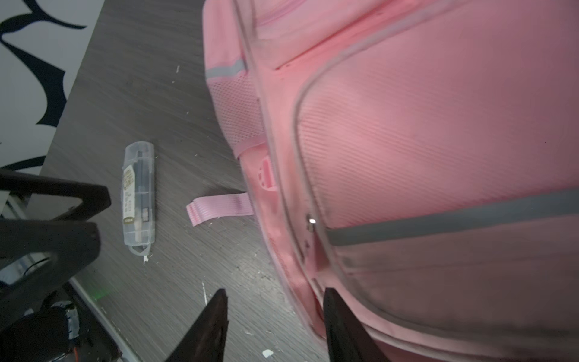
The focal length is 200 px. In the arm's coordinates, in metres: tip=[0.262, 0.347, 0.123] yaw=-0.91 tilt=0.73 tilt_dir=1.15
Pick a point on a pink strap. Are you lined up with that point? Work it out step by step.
Pink strap: at (208, 207)
Where the gripper would land if lowered straight down: (319, 257)
Gap right in the picture ≈ -0.111 m
Gap up in the picture ≈ 0.045 m
Picture right, in the arm's axes = (cos(yaw), sin(yaw)) = (cos(-0.91), sin(-0.91)) = (0.614, -0.790)
Picture up, in the arm's axes = (-sin(yaw), cos(yaw)) = (0.790, 0.614)
Move = gap right * picture right + gap up * picture up = -0.111 * (0.614, -0.790) + 0.045 * (0.790, 0.614) = (-0.033, 0.115) m
Goal = tip + move = (0.262, 0.347) + (-0.033, 0.115) = (0.229, 0.462) m
Length of the move = sqrt((-0.033)^2 + 0.115^2) = 0.120 m
Lined up (within 0.02 m)? 0.120 >= 0.02, so no
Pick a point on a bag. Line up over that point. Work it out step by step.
Bag: at (397, 112)
Where the gripper would land if lowered straight down: (319, 257)
Gap right in the picture ≈ 0.058 m
Gap up in the picture ≈ 0.081 m
Picture right, in the arm's axes = (cos(yaw), sin(yaw)) = (cos(-0.91), sin(-0.91)) = (0.614, -0.790)
Picture up, in the arm's axes = (-sin(yaw), cos(yaw)) = (0.790, 0.614)
Move = gap right * picture right + gap up * picture up = 0.058 * (0.614, -0.790) + 0.081 * (0.790, 0.614) = (0.100, 0.004) m
Goal = tip + move = (0.262, 0.347) + (0.100, 0.004) = (0.362, 0.351) m
Length of the move = sqrt(0.100^2 + 0.004^2) = 0.100 m
Lined up before the move (within 0.02 m)? 0.100 >= 0.02, so no
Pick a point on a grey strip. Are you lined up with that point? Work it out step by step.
Grey strip: at (475, 219)
Where the gripper would land if lowered straight down: (319, 257)
Gap right in the picture ≈ 0.085 m
Gap up in the picture ≈ 0.034 m
Picture right, in the arm's axes = (cos(yaw), sin(yaw)) = (cos(-0.91), sin(-0.91)) = (0.614, -0.790)
Picture up, in the arm's axes = (-sin(yaw), cos(yaw)) = (0.790, 0.614)
Move = gap right * picture right + gap up * picture up = 0.085 * (0.614, -0.790) + 0.034 * (0.790, 0.614) = (0.079, -0.046) m
Goal = tip + move = (0.262, 0.347) + (0.079, -0.046) = (0.341, 0.301) m
Length of the move = sqrt(0.079^2 + (-0.046)^2) = 0.091 m
Lined up (within 0.02 m)? 0.091 >= 0.02, so no
